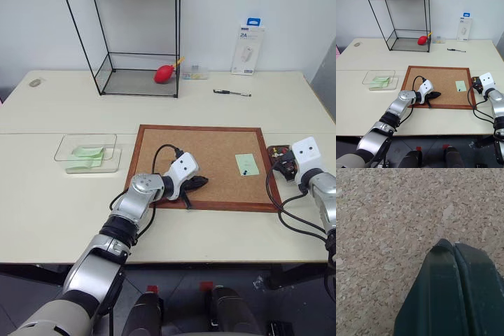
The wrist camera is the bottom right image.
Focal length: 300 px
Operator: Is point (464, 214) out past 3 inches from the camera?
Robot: Yes.
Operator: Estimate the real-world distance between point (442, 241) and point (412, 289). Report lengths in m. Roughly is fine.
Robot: 0.03 metres.
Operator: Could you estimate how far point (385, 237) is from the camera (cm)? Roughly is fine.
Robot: 11 centimetres.
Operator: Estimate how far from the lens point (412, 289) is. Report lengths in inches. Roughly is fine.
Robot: 3 inches.
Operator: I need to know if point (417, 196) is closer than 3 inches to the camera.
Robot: No.
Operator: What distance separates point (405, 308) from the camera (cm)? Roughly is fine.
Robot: 8 centimetres.
